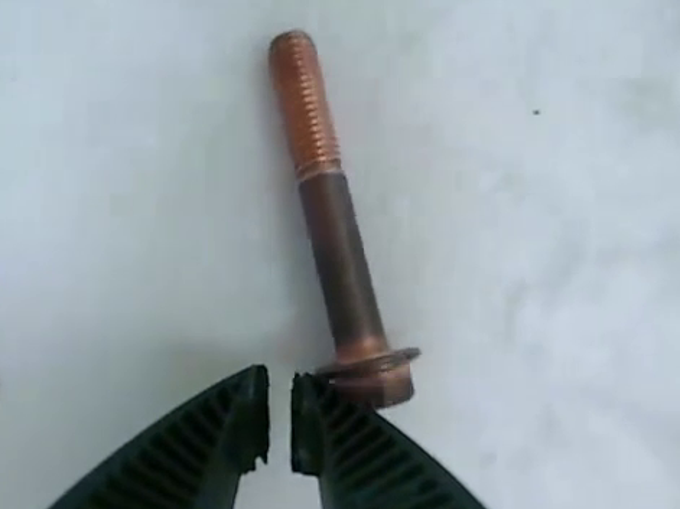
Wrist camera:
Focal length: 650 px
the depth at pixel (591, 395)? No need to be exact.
I'd estimate 5 in.
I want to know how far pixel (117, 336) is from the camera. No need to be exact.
5 in.
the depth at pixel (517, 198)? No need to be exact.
5 in.
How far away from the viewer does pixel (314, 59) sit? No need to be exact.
Pixel (314, 59) sits about 5 in away.
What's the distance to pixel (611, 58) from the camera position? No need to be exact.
Roughly 5 in.
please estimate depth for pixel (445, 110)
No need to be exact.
Roughly 5 in.
